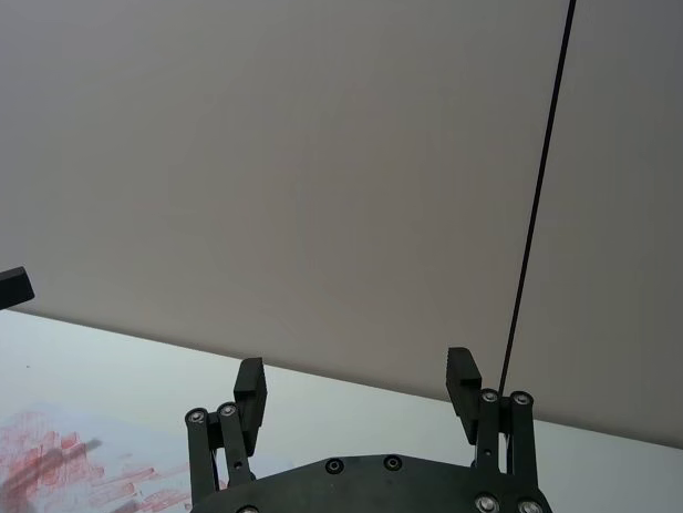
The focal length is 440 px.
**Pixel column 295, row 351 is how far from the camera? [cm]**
approx. 49.5cm

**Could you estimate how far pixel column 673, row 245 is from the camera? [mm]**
approx. 324mm

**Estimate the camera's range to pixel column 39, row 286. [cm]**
approx. 61.5cm

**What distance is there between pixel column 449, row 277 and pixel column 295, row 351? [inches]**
approx. 7.9in

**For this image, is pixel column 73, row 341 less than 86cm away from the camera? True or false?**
true

